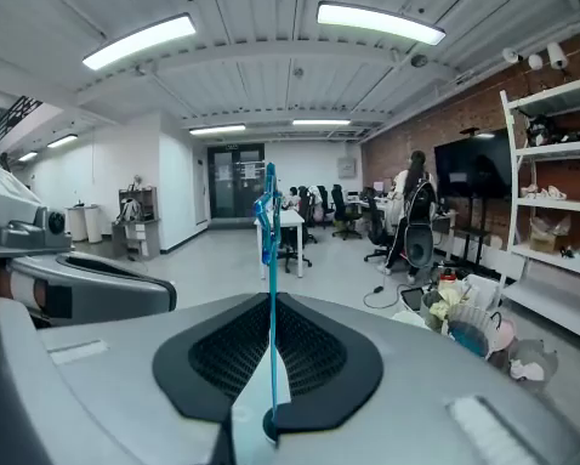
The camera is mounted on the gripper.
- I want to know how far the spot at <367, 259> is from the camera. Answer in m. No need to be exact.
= 2.73
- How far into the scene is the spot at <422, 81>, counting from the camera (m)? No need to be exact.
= 2.02
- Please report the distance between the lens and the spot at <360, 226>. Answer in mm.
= 4673
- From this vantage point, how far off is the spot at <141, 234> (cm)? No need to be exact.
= 266
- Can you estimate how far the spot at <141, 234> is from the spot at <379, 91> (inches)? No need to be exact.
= 196
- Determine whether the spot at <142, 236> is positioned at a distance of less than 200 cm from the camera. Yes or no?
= no
